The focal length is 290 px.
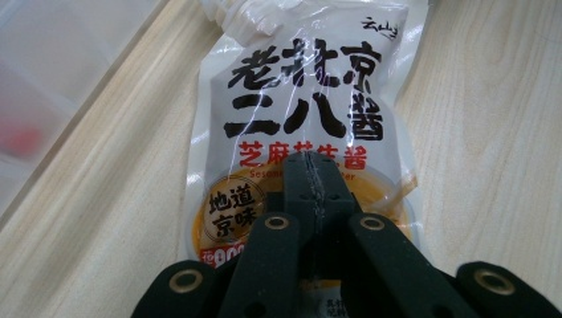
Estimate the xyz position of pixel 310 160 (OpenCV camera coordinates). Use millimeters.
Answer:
(9, 0, 86)

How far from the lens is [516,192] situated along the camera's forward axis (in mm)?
119

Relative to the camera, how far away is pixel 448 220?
0.374 ft

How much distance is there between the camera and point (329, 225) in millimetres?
73

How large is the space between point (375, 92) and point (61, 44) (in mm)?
108

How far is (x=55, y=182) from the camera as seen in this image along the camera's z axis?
110 millimetres

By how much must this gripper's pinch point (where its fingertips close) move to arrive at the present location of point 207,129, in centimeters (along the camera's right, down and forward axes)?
(-4.0, -2.0, 0.4)

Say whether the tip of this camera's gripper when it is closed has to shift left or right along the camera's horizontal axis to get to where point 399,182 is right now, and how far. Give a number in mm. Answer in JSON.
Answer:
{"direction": "right", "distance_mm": 34}

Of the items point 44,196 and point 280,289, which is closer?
point 280,289

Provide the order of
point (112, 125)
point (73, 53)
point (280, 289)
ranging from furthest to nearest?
point (112, 125) > point (73, 53) > point (280, 289)

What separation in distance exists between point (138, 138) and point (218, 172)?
0.041 meters

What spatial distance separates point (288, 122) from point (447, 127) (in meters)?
0.075

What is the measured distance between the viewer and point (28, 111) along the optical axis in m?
0.091

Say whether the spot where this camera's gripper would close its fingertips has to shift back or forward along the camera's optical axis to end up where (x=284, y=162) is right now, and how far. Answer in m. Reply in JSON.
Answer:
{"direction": "back", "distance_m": 0.028}

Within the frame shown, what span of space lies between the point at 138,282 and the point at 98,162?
0.049m

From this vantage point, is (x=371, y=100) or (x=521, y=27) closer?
(x=371, y=100)

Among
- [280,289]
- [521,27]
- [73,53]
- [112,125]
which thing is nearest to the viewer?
[280,289]

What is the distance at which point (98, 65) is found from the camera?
11.2cm

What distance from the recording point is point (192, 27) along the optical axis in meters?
0.135

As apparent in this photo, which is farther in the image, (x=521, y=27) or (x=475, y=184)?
(x=521, y=27)

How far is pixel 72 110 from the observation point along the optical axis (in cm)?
11.0

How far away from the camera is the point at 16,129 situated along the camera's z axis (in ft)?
0.293

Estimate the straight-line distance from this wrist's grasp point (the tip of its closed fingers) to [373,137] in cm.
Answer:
3.0

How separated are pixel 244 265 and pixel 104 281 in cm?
7.5

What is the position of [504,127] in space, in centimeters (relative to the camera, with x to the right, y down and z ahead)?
(10.0, -1.4, 12.8)

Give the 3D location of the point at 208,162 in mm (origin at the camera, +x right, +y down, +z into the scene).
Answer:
(-26, 1, 103)

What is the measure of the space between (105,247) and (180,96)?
6.6 cm
